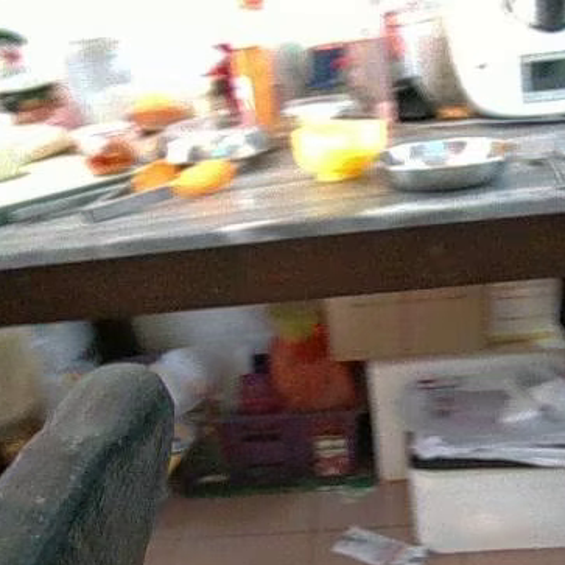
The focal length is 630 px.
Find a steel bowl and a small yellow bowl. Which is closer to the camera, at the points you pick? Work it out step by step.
Steel bowl: at (473, 170), depth ≈ 63.0 cm
Small yellow bowl: at (332, 148), depth ≈ 72.9 cm
Compare the depths: 63.0 < 72.9
Closer to the camera: steel bowl
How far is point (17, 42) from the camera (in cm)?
106.9
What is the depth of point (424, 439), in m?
1.048
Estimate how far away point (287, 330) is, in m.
1.266
